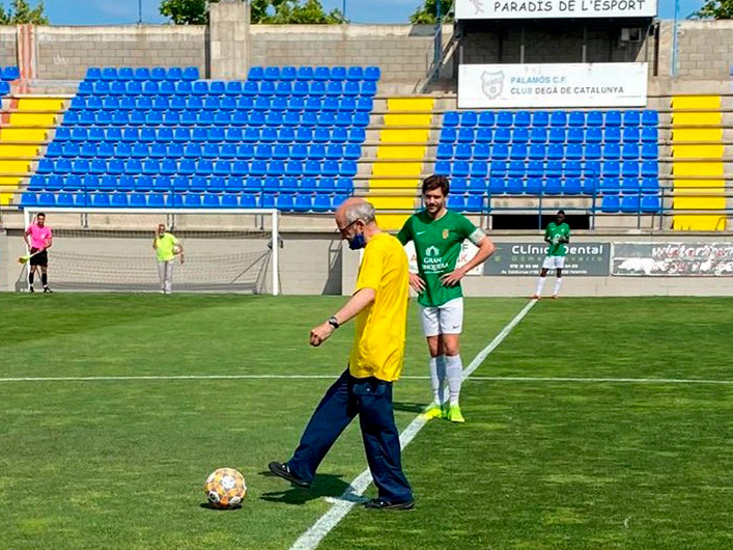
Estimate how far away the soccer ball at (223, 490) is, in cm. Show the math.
Edge pixels: (203, 488), (247, 488)
True size: about 27.8 cm
Size in pixels = 247 - 203 = 44 px
Focal length: about 1150 px
Distance = focal length * true size / size in pixels = 1150 * 27.8 / 44 = 726.6 cm
